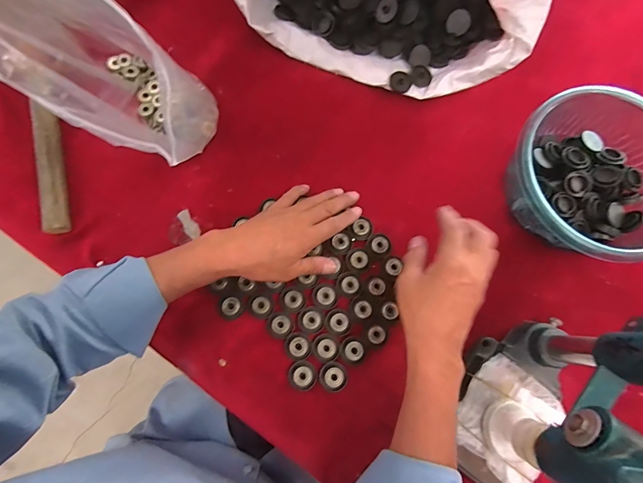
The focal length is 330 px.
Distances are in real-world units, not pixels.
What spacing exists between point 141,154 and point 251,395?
0.344m

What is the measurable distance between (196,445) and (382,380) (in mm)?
263

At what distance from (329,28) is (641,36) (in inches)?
19.51

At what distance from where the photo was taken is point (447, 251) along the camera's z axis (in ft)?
1.038

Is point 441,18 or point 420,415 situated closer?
point 420,415

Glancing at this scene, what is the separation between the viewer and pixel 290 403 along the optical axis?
395mm

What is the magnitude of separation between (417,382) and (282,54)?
1.546 feet

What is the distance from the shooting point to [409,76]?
47.9cm

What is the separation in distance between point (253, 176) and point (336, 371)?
0.910ft

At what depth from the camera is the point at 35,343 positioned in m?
0.301

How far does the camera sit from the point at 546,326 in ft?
1.279

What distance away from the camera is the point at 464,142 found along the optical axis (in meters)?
0.474

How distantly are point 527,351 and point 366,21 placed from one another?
0.494 meters

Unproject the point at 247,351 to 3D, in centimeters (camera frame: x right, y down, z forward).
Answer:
(-9.0, 13.4, 40.5)

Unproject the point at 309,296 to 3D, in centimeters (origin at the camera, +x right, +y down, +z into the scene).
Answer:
(-1.5, 7.0, 41.9)

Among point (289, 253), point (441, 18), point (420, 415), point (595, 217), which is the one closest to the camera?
point (420, 415)

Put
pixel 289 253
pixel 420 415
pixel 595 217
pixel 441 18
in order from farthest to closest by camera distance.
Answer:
pixel 441 18
pixel 595 217
pixel 289 253
pixel 420 415

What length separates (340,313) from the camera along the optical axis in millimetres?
412

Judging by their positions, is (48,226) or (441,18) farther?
(441,18)

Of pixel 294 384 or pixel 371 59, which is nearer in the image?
pixel 294 384

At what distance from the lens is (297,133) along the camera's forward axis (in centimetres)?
47.9

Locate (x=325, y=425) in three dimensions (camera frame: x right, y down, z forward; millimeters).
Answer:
(4, 216, 390)

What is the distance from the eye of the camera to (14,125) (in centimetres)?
45.1
